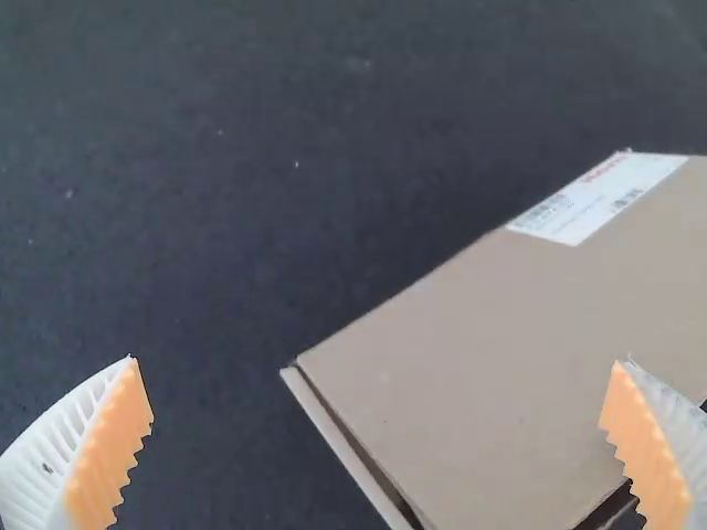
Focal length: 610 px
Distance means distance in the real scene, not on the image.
- the spot at (165, 42) to the spot at (539, 54) dist: 24 centimetres
- the spot at (401, 134) to the spot at (444, 188) straight line: 4 centimetres
- the spot at (401, 134) distance from lens: 33 centimetres
- the spot at (165, 42) distance to camera: 33 centimetres
- depth at the spot at (347, 74): 34 centimetres
